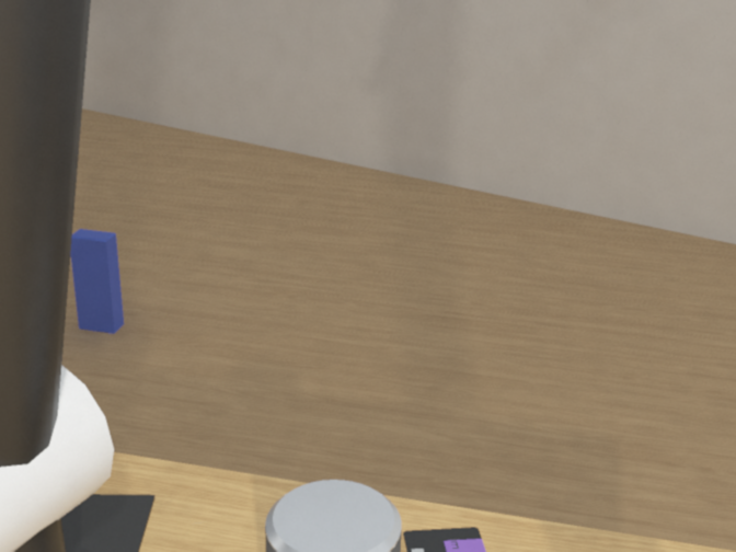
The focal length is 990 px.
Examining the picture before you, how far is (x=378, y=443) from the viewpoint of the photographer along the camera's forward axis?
2108 mm

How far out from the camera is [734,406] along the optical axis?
227.1cm

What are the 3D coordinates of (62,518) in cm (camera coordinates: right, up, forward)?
(-21.3, -17.0, 69.6)

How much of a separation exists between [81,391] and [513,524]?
333 mm

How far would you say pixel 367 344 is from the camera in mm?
2500

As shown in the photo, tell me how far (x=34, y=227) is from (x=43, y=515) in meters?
0.167

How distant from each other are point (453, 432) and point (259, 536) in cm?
149.5

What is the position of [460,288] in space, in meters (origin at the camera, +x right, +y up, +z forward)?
(0.263, -0.036, 2.810)

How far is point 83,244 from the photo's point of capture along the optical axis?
2.425 metres

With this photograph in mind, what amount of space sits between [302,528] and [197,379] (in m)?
1.838

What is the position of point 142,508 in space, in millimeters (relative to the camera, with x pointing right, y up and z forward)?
(-160, -166, 708)

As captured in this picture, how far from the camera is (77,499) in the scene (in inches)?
20.69

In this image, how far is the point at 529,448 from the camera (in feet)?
6.895

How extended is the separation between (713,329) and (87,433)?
2.356 meters

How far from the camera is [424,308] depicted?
269.1cm

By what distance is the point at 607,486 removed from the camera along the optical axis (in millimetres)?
1986

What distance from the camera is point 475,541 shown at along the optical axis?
27.02 inches
